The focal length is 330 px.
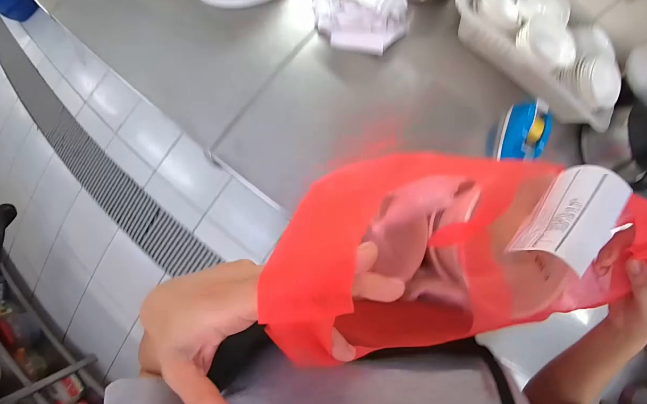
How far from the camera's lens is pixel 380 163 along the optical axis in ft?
0.990

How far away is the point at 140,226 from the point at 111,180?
246 mm

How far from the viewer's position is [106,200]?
1.194 metres

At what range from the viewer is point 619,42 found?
34.4 centimetres

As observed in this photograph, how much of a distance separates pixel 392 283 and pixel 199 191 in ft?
3.934

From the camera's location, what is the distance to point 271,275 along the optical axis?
13.5 centimetres

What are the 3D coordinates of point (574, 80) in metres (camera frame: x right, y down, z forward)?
(0.363, -0.172, 0.348)

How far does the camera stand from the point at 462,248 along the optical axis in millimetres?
243

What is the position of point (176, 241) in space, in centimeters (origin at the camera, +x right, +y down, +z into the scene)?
(-57.7, 15.9, 119.6)

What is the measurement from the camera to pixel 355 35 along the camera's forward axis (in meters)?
0.414

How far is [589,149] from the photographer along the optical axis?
41.2 centimetres

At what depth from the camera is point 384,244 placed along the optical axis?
0.314m

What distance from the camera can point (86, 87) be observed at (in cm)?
119.6

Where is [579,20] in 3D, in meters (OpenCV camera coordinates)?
(0.446, -0.313, 0.376)
